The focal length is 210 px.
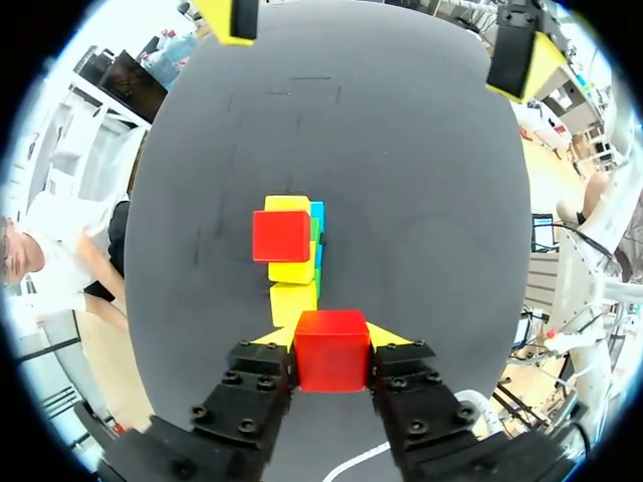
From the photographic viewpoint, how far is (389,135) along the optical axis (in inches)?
9.31

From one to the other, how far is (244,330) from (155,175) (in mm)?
279

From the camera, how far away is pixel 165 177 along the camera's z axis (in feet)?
0.775

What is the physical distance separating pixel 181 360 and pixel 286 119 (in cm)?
38.7

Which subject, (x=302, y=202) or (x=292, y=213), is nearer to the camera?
(x=292, y=213)

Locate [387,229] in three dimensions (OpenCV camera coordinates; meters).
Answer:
(0.064, -0.018, 0.234)

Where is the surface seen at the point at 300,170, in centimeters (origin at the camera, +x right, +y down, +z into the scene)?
(-3.6, -8.8, 23.6)

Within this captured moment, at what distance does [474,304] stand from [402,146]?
0.232 meters

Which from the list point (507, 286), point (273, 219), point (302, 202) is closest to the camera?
point (273, 219)

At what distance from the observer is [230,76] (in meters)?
0.240

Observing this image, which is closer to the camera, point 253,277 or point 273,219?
point 273,219

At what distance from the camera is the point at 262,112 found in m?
0.238

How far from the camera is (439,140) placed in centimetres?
23.6

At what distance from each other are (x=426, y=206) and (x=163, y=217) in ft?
1.181

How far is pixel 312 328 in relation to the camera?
9.2cm

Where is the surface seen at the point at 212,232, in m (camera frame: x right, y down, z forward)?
(-0.148, -0.016, 0.235)

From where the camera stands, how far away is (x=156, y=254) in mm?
234

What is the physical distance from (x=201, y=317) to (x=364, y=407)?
0.837 feet

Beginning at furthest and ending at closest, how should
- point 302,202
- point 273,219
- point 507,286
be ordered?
point 507,286 > point 302,202 > point 273,219

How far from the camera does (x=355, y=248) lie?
9.22 inches

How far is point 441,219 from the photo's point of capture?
23.4 cm

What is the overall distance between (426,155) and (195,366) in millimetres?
443
